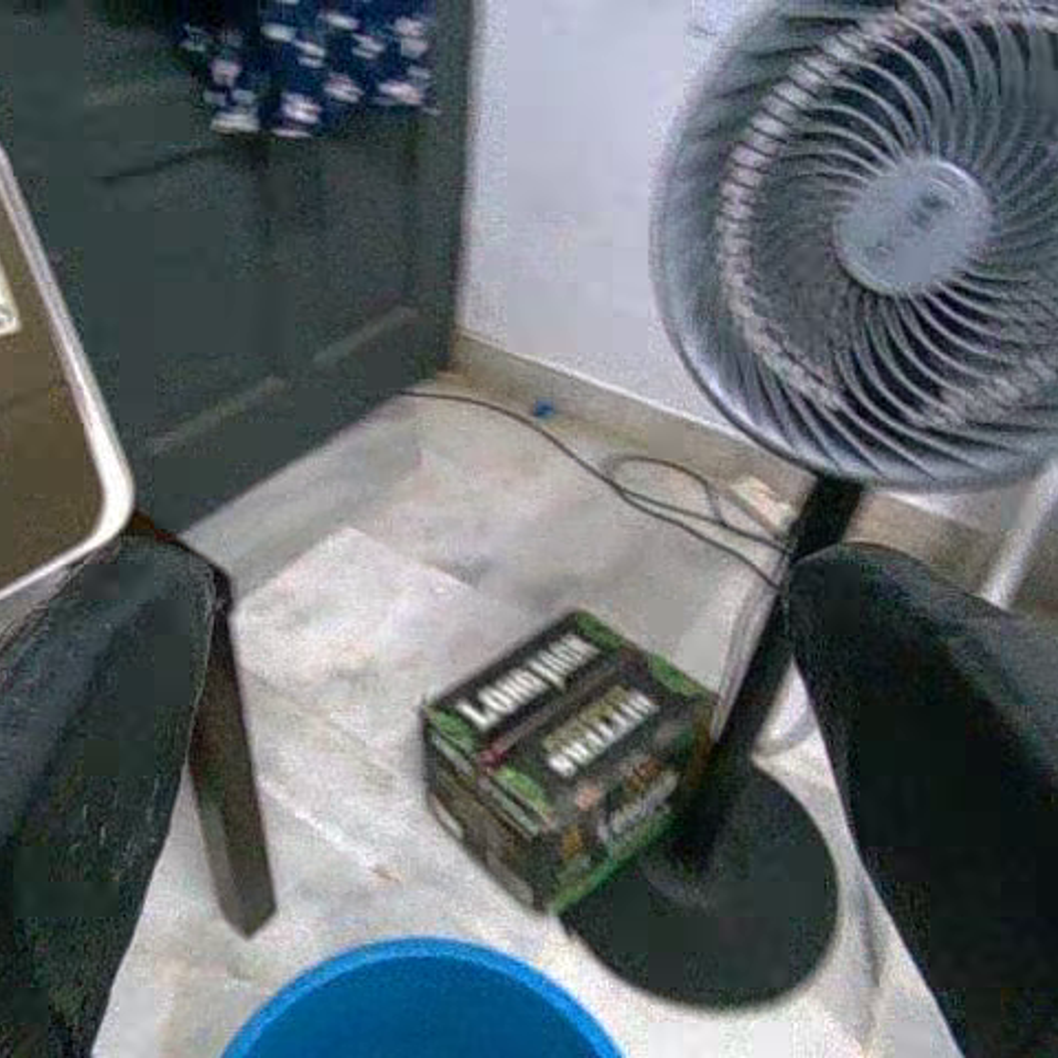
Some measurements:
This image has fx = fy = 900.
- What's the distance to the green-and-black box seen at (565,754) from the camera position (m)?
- 0.812 m
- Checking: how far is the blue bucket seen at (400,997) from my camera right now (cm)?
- 59.9 cm
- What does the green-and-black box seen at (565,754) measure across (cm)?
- 26.8 cm
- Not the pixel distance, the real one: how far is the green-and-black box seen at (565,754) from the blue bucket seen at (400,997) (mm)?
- 277 mm
